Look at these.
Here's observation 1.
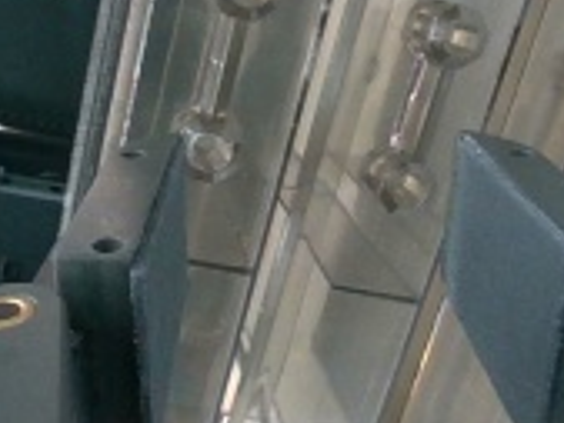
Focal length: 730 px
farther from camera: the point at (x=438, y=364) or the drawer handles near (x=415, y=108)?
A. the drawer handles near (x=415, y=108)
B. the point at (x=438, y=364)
B. the point at (x=438, y=364)
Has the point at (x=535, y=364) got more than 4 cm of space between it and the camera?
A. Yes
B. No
A. Yes
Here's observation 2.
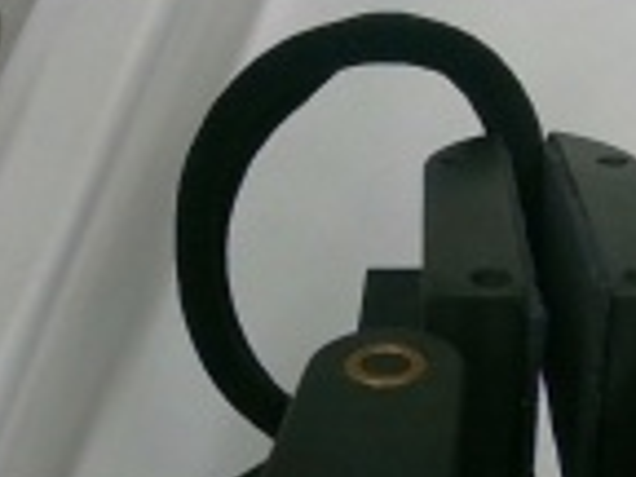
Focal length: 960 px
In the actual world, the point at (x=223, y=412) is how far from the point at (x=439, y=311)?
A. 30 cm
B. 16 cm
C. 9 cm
C. 9 cm
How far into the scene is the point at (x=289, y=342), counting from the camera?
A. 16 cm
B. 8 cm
A. 16 cm
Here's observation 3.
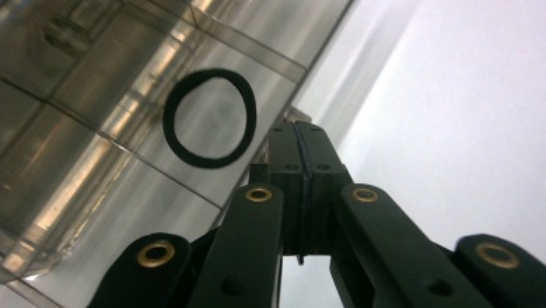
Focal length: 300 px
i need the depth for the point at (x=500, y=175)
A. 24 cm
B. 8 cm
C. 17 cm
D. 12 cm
C. 17 cm
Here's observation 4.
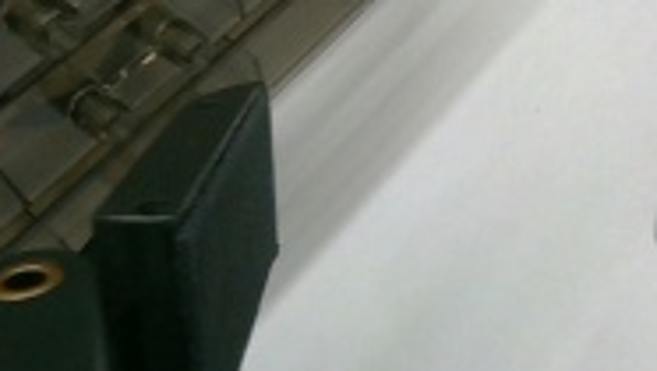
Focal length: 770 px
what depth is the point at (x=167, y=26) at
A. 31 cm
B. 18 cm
B. 18 cm
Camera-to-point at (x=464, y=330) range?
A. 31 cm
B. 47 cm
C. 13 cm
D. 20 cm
D. 20 cm
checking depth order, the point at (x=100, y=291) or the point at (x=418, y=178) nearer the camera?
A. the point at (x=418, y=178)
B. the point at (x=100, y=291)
B. the point at (x=100, y=291)
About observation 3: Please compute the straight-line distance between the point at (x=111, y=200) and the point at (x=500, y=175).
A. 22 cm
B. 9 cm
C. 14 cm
A. 22 cm
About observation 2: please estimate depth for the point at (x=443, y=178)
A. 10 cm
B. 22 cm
A. 10 cm
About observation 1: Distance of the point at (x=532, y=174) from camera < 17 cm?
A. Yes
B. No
A. Yes
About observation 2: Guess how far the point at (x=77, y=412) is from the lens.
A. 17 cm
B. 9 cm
A. 17 cm
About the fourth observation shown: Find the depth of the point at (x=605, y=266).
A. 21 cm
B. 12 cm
A. 21 cm
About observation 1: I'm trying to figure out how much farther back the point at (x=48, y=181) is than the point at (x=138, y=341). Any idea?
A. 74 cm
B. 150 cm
B. 150 cm
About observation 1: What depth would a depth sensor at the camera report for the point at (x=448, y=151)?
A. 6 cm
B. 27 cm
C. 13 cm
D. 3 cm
C. 13 cm
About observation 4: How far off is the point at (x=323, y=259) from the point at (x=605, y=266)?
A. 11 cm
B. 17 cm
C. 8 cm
C. 8 cm
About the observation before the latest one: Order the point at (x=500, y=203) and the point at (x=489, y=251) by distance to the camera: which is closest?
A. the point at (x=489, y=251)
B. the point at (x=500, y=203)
A. the point at (x=489, y=251)
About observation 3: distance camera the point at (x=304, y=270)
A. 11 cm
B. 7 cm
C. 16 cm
C. 16 cm
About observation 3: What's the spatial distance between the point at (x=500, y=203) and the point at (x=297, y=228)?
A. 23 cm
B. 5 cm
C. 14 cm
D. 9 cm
C. 14 cm
